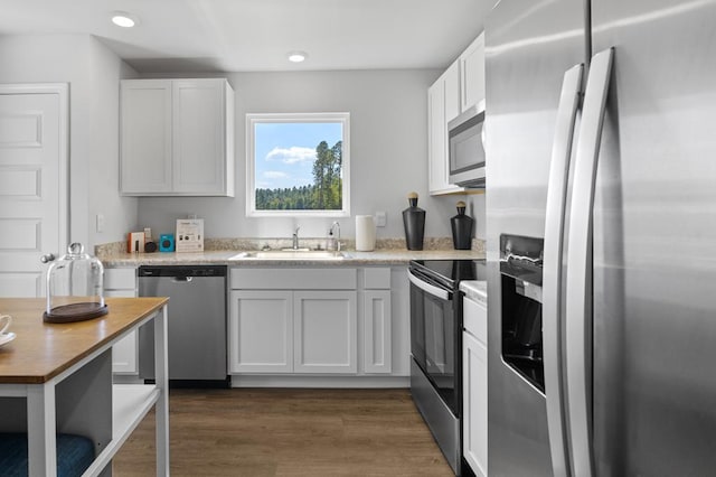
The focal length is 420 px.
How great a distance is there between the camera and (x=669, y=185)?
527 millimetres

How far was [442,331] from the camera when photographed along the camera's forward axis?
81.4 inches

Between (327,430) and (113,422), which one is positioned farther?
(327,430)

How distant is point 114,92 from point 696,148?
3.63m

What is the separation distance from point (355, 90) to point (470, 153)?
1.93 meters

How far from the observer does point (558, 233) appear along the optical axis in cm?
69

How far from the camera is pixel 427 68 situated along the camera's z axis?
3.49 metres

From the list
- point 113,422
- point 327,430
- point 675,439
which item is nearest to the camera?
point 675,439

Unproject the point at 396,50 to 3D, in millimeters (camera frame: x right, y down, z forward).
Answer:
(289, -1401, 3146)

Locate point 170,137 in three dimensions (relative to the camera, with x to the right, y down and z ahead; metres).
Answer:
(-1.45, -0.78, 3.25)

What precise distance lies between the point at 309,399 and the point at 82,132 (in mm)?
2363

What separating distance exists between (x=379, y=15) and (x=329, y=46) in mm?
563

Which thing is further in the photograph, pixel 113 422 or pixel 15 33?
pixel 15 33

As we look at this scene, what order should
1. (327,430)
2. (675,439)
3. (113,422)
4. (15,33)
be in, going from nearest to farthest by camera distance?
(675,439) < (113,422) < (327,430) < (15,33)

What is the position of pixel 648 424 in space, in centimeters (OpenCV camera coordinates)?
(40, 25, 57)

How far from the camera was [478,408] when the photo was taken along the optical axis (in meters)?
1.67

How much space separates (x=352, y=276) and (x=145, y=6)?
208 centimetres

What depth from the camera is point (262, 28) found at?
2768 millimetres

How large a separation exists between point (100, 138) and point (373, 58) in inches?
82.0

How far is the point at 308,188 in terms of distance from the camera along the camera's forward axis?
11.9ft

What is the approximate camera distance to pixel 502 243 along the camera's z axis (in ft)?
3.32

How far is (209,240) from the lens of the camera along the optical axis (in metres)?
3.56
